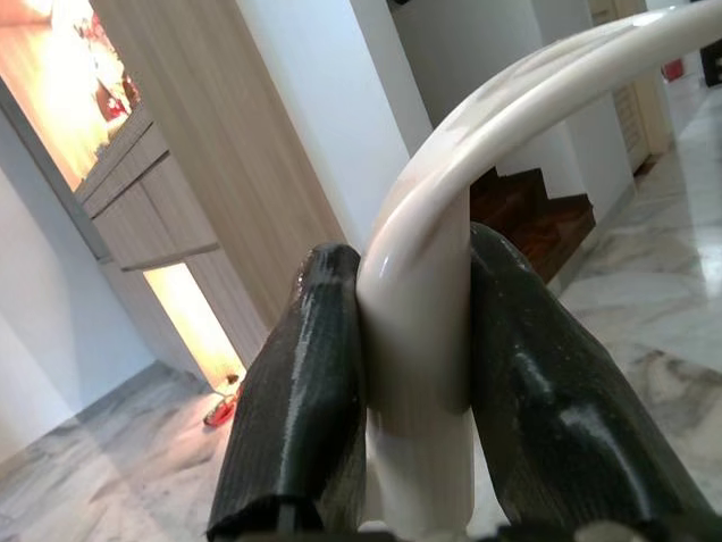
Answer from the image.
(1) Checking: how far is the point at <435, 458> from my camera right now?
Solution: Roughly 8.5 cm
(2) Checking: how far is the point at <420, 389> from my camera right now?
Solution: Roughly 7.7 cm
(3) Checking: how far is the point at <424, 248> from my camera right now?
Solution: Roughly 6.5 cm
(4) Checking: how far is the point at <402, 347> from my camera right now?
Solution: Roughly 7.3 cm
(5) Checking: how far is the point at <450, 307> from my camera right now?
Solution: Roughly 7.0 cm
